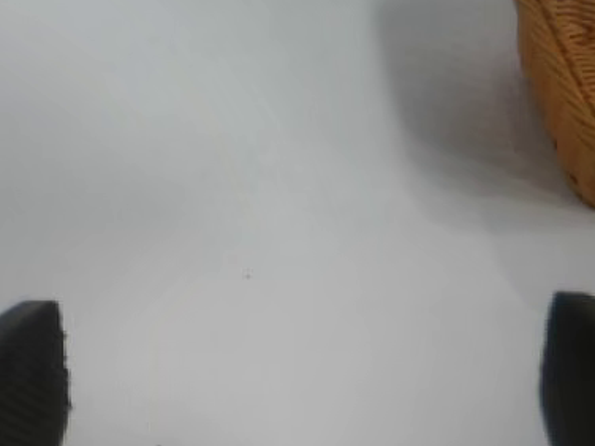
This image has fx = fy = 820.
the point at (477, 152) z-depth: 47.5 centimetres
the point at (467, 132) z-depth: 48.5 centimetres
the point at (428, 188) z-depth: 45.7 centimetres
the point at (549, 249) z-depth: 43.3 centimetres
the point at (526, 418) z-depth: 37.5 centimetres
